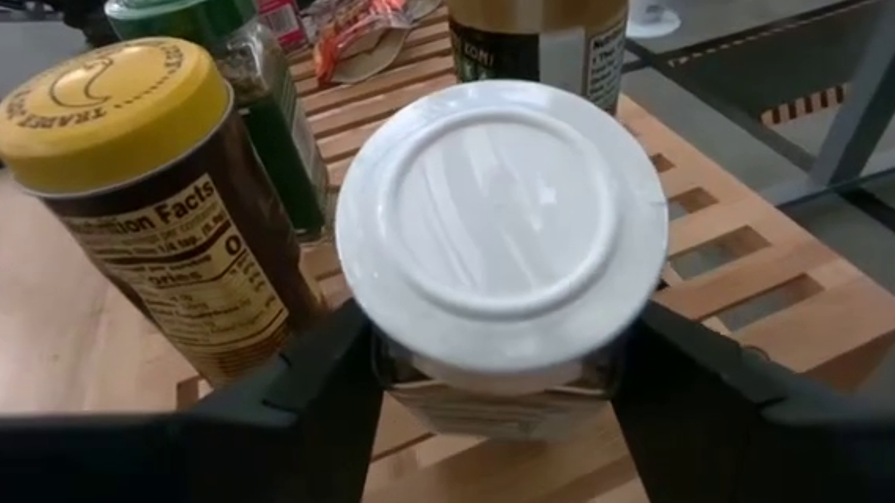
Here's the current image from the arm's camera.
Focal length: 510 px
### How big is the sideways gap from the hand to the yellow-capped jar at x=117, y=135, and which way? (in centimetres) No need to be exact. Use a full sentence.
To line the gripper up with the yellow-capped jar at x=117, y=135, it needs to move 7cm left.

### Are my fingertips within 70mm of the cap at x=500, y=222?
Yes

